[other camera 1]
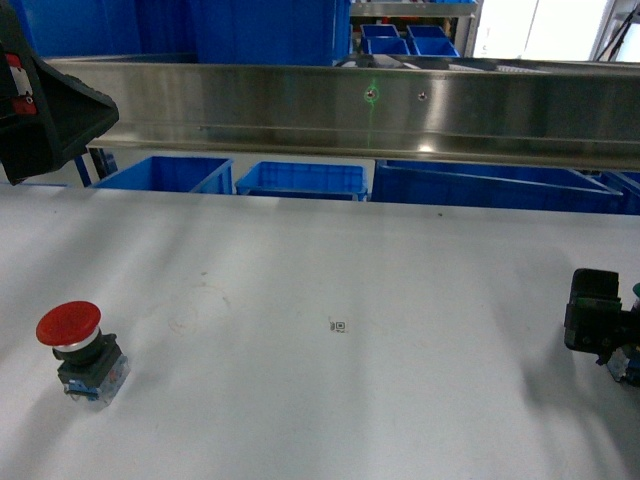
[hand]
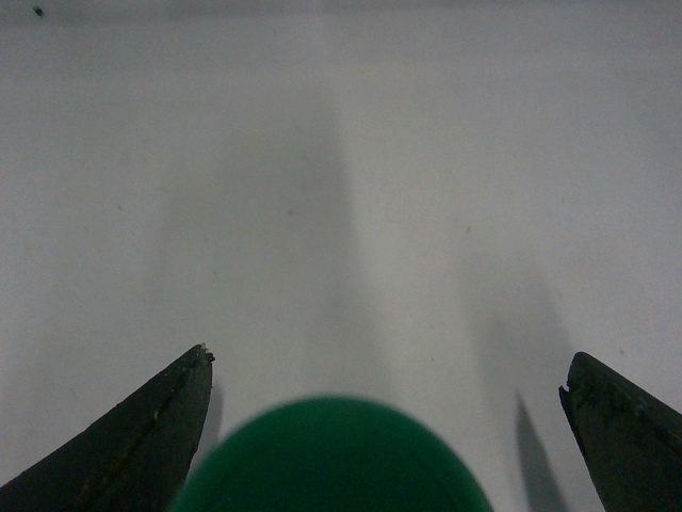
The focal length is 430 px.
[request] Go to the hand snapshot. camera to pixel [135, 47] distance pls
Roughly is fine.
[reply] Measured from the camera, pixel [135, 47] is 8 inches away.
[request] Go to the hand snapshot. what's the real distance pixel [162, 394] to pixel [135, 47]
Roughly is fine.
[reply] The 3D distance between pixel [162, 394] and pixel [135, 47] comes to 7 inches.
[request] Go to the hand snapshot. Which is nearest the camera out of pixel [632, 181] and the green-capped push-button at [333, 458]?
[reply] Of the two, pixel [632, 181] and the green-capped push-button at [333, 458], the one nearest the camera is the green-capped push-button at [333, 458].
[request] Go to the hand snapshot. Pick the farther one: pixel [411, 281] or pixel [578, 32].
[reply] When pixel [411, 281] and pixel [578, 32] are compared by camera distance, the farther is pixel [578, 32].
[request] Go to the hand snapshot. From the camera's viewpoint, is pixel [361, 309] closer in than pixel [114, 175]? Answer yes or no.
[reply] yes
